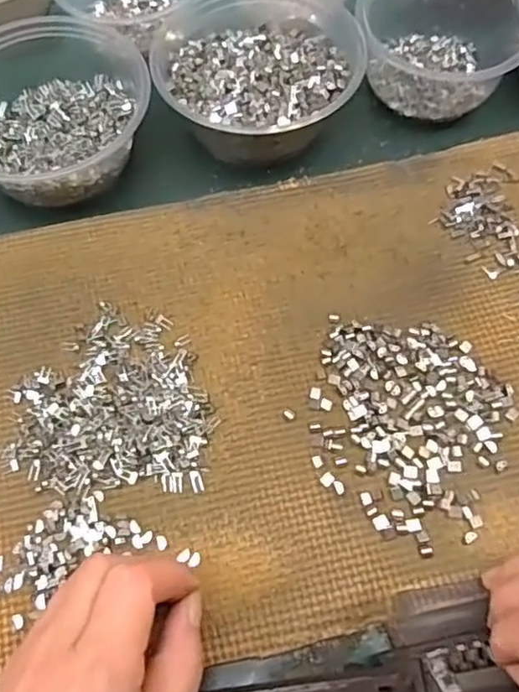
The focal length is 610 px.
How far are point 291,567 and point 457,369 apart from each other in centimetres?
14.1

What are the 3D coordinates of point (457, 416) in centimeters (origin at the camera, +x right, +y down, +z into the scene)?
(10.5, 3.7, 33.8)

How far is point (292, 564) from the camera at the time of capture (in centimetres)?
30.5

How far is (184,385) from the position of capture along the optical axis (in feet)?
1.117

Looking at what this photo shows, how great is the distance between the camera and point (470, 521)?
1.038 feet

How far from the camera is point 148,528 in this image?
31.0 cm

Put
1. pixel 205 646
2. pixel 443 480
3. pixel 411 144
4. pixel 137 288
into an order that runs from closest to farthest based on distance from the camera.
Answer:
pixel 205 646
pixel 443 480
pixel 137 288
pixel 411 144

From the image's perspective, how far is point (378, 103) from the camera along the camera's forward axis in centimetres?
44.3

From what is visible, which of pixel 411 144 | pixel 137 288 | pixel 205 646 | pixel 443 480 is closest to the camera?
pixel 205 646

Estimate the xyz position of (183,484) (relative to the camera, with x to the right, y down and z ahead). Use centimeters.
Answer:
(-4.0, 7.2, 31.9)

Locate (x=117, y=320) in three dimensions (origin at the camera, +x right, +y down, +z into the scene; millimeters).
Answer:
(-84, -15, 355)

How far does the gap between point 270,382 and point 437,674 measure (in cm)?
15.6

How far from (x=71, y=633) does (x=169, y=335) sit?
17.2 centimetres

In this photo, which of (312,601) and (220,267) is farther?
(220,267)

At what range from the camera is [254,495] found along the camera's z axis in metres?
0.319

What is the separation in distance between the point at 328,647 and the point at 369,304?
18.5 centimetres

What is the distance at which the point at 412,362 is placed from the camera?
34.9 centimetres

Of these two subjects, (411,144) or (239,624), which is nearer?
(239,624)

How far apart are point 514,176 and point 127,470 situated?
30.6cm

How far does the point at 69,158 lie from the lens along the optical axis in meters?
0.375

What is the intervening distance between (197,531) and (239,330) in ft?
0.376

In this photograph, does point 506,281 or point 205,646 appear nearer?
point 205,646

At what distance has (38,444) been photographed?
1.054 feet
